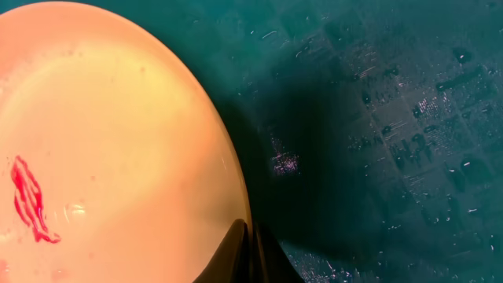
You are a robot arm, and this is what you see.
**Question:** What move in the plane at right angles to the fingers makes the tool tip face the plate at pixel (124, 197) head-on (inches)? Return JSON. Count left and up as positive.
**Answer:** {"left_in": 2.2, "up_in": 0.1}

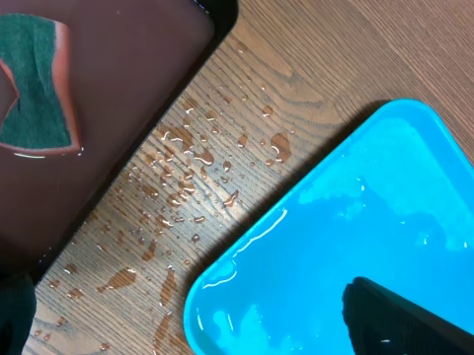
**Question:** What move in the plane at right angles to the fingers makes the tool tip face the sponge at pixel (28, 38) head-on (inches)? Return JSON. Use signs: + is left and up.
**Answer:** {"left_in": 4.2, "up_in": 2.5}

